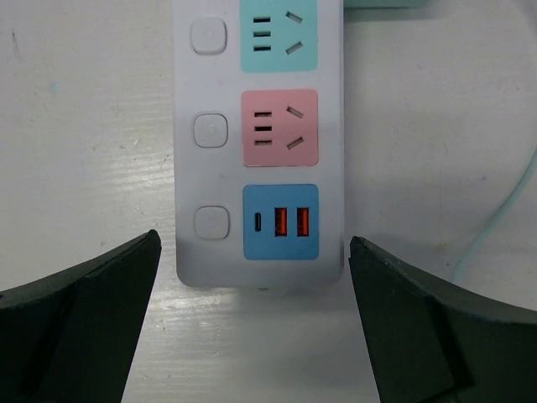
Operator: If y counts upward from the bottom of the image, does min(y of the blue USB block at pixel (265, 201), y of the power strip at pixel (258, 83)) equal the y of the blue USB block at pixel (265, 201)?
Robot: Yes
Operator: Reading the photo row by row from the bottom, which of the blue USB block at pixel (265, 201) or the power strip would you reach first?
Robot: The blue USB block
